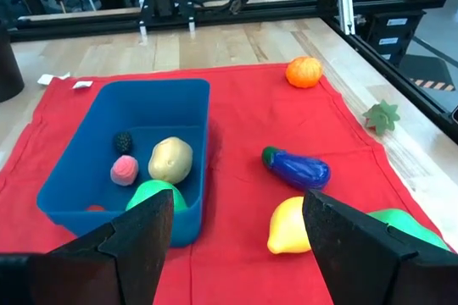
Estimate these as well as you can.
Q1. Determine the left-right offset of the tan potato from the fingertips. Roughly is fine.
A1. left: 55 mm

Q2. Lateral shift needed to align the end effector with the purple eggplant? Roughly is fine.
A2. right: 74 mm

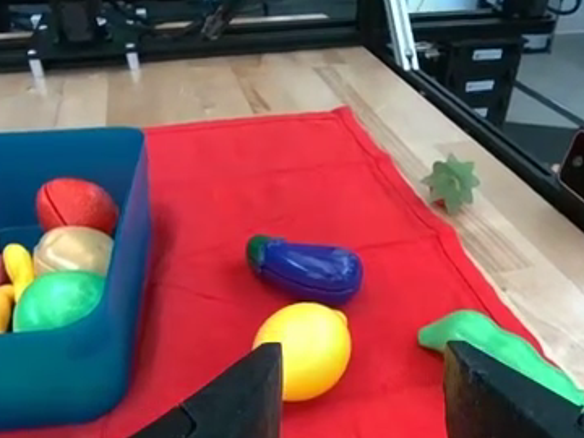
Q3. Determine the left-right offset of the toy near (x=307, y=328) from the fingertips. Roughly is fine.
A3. left: 15 mm

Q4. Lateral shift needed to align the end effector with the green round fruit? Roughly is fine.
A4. left: 127 mm

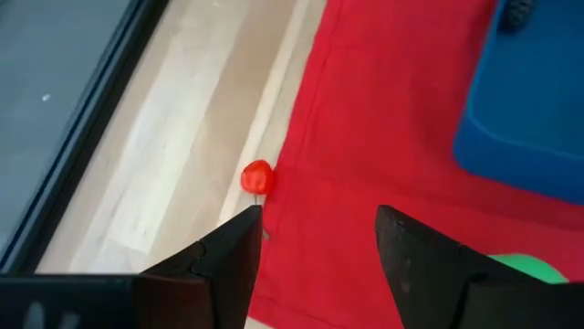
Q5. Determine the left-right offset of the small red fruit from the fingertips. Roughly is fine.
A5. left: 35 mm

